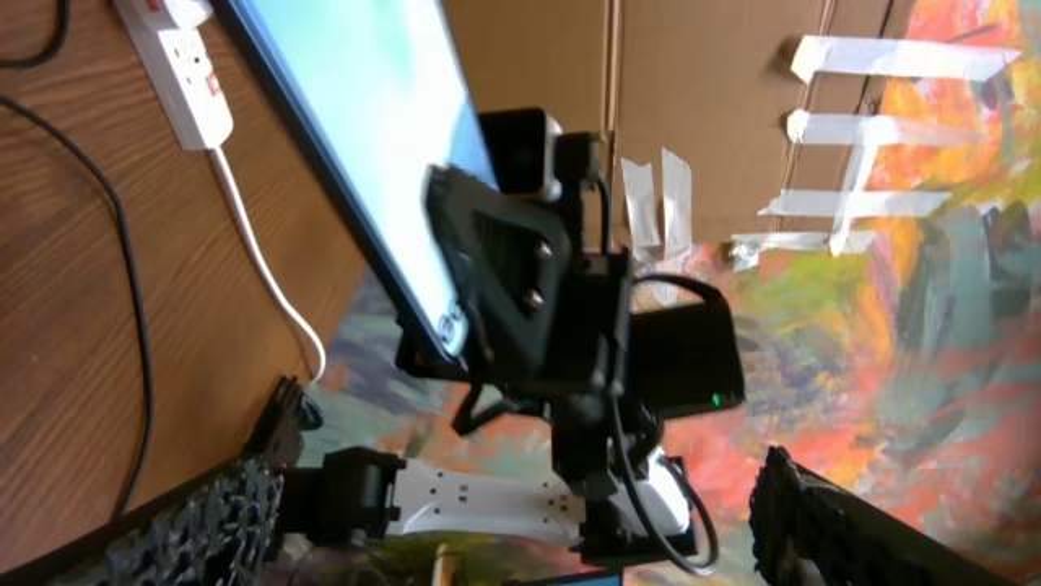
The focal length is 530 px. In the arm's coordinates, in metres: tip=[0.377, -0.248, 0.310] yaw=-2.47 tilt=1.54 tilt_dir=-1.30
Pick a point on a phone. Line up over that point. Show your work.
Phone: at (352, 62)
Going straight down, the gripper lands: left of the picture
Error right in the picture ~ -0.040 m, after correcting for the viewing angle (in raw pixels, the point is right of the landing spot)
Error up in the picture ~ 0.083 m
Picture right, in the arm's axes = (cos(yaw), sin(yaw)) = (cos(-2.47), sin(-2.47)) = (-0.783, -0.622)
Picture up, in the arm's axes = (-sin(yaw), cos(yaw)) = (0.622, -0.783)
Move = error right * picture right + error up * picture up = -0.040 * (-0.783, -0.622) + 0.083 * (0.622, -0.783) = (0.083, -0.040) m
Goal = tip + move = (0.377, -0.248) + (0.083, -0.040) = (0.460, -0.288) m
Distance to move = sqrt(0.083**2 + (-0.040)**2) = 0.092 m
Lined up before moving (within 0.02 m)? 0.092 >= 0.02, so no
